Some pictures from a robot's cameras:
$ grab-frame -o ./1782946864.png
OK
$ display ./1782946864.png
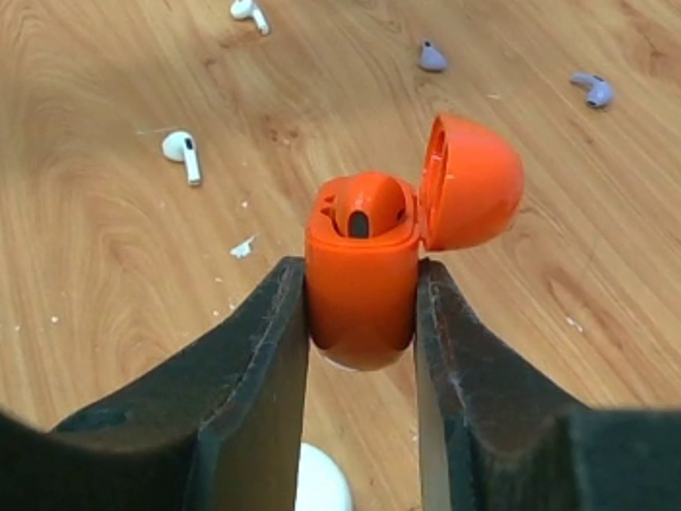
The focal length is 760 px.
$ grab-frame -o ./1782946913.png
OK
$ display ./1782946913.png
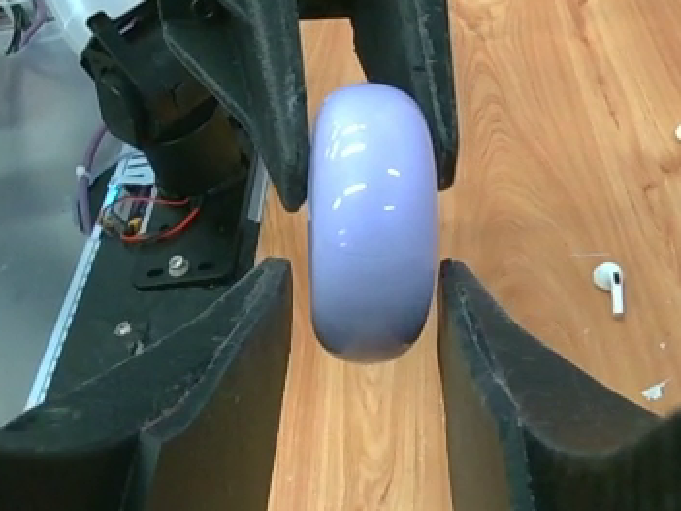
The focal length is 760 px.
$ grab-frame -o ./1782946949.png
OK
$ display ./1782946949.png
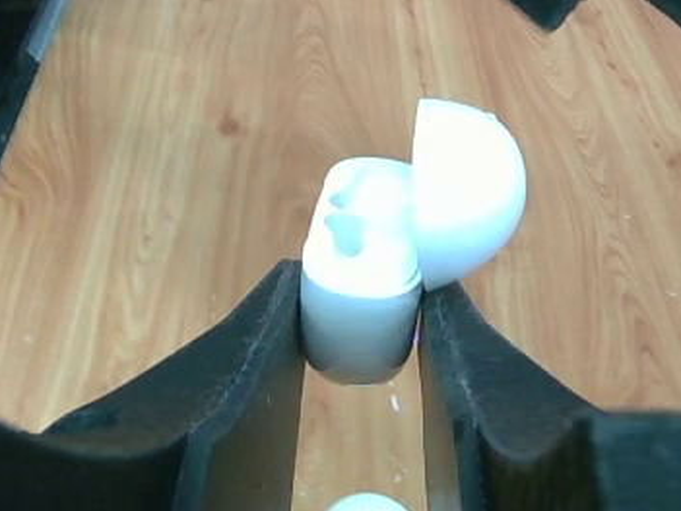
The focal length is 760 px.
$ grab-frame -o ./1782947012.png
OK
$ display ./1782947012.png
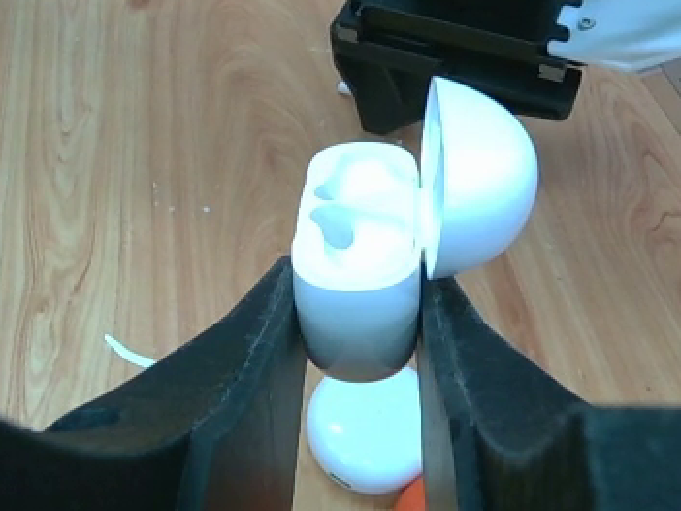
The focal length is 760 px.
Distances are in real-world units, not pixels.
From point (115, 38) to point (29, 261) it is 135 mm.
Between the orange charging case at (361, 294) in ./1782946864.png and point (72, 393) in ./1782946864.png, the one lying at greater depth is point (72, 393) in ./1782946864.png.
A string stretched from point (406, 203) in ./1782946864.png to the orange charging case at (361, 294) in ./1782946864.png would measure 20 mm.
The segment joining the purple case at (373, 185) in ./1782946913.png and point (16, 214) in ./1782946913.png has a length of 541 mm.
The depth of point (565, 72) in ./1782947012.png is 278 mm.
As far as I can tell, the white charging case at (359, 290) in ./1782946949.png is 118 mm from the camera.
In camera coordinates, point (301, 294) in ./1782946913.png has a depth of 477 mm.
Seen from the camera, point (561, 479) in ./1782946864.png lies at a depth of 42 mm.
